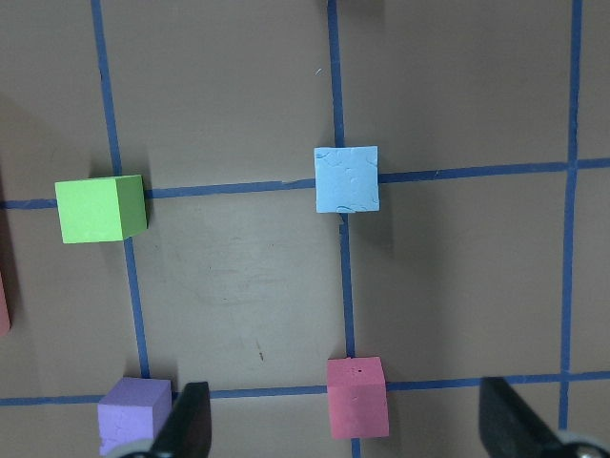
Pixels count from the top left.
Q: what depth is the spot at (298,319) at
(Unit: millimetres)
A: 496
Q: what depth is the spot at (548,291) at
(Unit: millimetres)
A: 479
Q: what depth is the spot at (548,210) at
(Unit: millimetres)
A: 465
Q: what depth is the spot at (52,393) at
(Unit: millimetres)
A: 524
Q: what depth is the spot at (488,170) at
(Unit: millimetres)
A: 460
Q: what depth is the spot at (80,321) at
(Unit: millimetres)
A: 506
